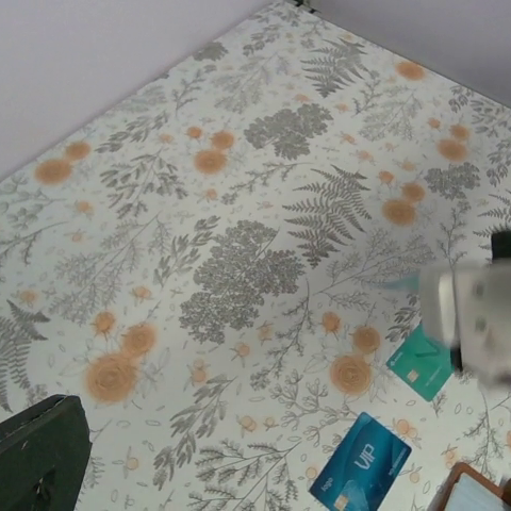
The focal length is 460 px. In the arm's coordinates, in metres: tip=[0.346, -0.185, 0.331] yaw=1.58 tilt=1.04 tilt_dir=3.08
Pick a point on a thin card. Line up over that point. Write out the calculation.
Thin card: at (419, 362)
Where the gripper would land: below the image
Gap right in the image ≈ 0.152 m
Gap up in the image ≈ 0.143 m
Image right, in the arm's axes = (cos(yaw), sin(yaw)) = (cos(1.58), sin(1.58)) = (-0.009, 1.000)
Image up, in the arm's axes = (-sin(yaw), cos(yaw)) = (-1.000, -0.009)
Move = gap right × image right + gap up × image up = 0.152 × (-0.009, 1.000) + 0.143 × (-1.000, -0.009) = (-0.144, 0.151) m
New position = tip + move = (0.346, -0.185) + (-0.144, 0.151) = (0.202, -0.034) m
Distance to move = √((-0.144)² + 0.151²) = 0.209 m
Lined up before the move (within 0.02 m)? 0.209 ≥ 0.02, so no
